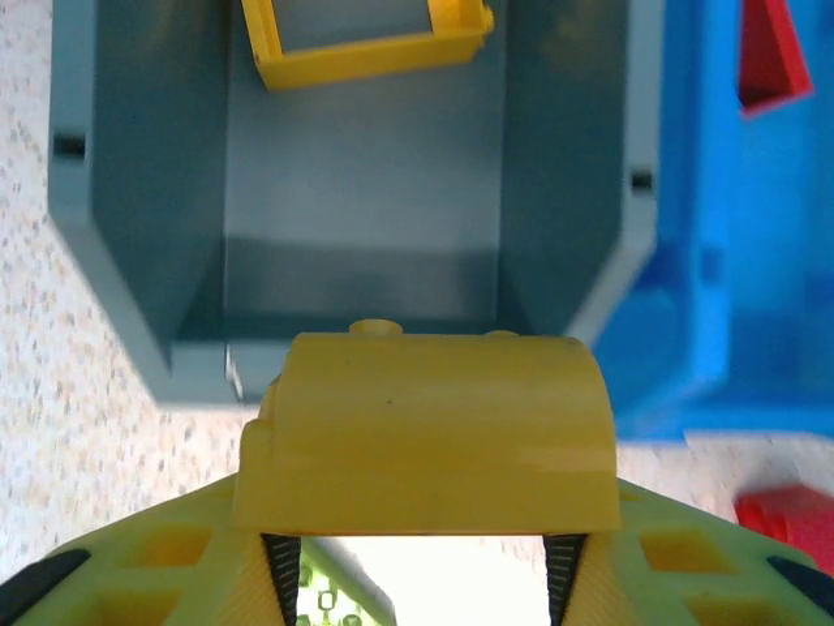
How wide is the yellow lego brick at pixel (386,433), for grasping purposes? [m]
0.027
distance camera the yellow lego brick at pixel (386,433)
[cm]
6.7
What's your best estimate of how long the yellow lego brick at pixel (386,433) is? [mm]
50
